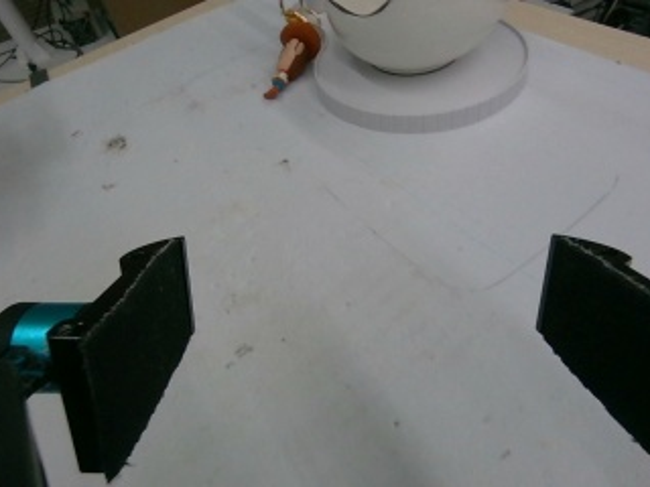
Query: Let me know the depth of point column 492, row 264.
Result: ~0.234 m
Query: From the camera, how far is point column 126, row 374?
Result: ~0.072 m
Query: Estimate the camera's range to point column 382, row 195.
Result: ~0.278 m
Query: Can you tell if point column 378, row 260 is closer to the camera than point column 531, row 128? Reply YES or NO.
Result: YES
